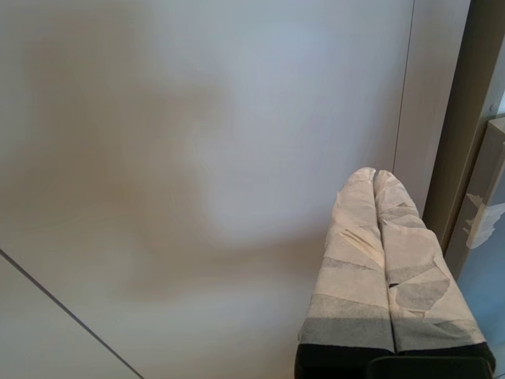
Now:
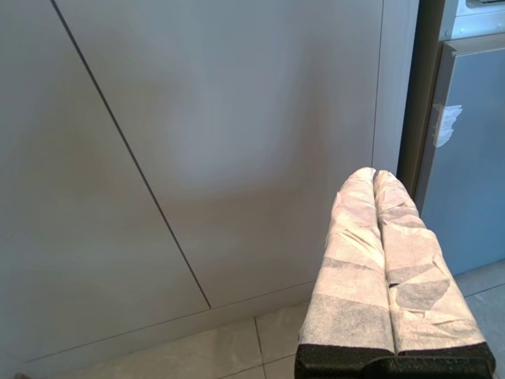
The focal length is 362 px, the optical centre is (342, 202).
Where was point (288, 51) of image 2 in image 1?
[266, 149]
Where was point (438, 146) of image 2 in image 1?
[475, 246]
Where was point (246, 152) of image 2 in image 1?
[214, 269]
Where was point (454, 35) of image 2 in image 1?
[501, 108]
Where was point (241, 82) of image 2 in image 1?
[198, 194]
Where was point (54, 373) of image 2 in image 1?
out of view
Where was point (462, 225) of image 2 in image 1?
[491, 311]
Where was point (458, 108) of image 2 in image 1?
out of view
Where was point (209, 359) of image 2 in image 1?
out of view
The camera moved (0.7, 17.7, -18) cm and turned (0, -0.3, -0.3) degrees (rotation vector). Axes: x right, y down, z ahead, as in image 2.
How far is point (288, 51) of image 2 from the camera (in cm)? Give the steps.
Match in image 1: (266, 149)
Lens distortion: small
Corrected for the turn = (266, 149) rotated by (0, 0.3, 0.3) degrees = (268, 149)
Shift in y = 149 - 51 = 98 px
Pixels from centre = 149 - 202 = -53 px
Depth = (focal length · move down - pixels from centre · move ahead) / shift = (362 · 17.7 - (-53) · (-18)) / 98 = (6407.4 - 954) / 98 = 5453.4 / 98 = 55.6 cm
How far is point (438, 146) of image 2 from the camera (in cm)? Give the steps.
Match in image 1: (475, 246)
Lens distortion: small
Corrected for the turn = (475, 246) rotated by (0, 0.3, 0.3) degrees = (477, 247)
Shift in y = 247 - 146 = 101 px
Pixels from centre = 247 - 202 = 45 px
Depth = (focal length · move down - pixels from centre · move ahead) / shift = (362 · 17.7 - 45 · (-18)) / 101 = (6407.4 - (-810)) / 101 = 7217.4 / 101 = 71.5 cm
